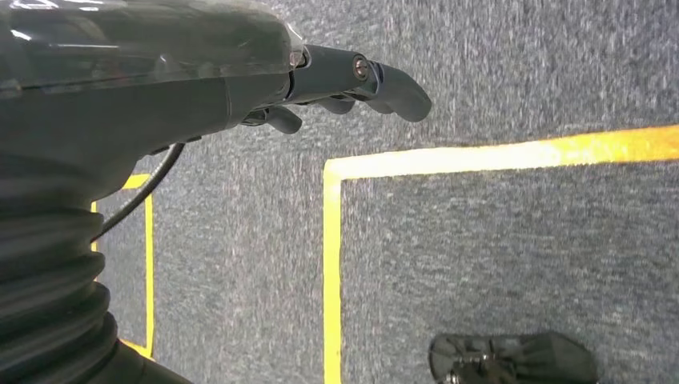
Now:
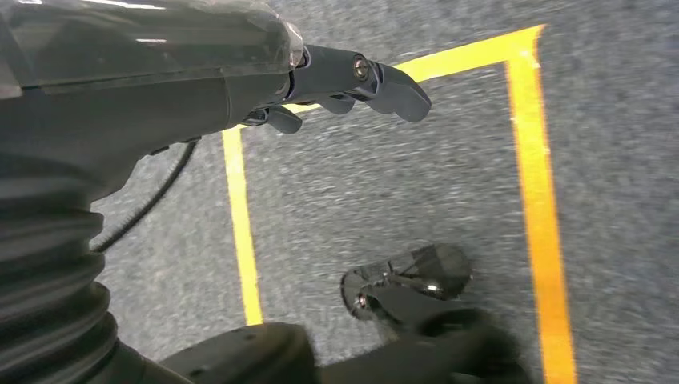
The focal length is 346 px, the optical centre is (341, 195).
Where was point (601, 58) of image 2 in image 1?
out of view
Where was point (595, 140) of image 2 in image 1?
out of view
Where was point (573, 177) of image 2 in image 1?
out of view
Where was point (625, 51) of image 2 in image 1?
out of view
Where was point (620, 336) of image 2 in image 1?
out of view
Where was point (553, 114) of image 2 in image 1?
out of view
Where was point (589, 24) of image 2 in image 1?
out of view
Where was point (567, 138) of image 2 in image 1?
out of view
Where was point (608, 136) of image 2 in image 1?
out of view
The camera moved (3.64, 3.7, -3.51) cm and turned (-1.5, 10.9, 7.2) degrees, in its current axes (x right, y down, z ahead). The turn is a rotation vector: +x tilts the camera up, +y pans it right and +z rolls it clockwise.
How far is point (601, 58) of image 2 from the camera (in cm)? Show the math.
In image 1: out of view, so can't triangulate
Estimated depth ≈ 19.7 cm
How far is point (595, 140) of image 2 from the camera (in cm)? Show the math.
In image 1: out of view, so can't triangulate
Estimated depth ≈ 19.9 cm
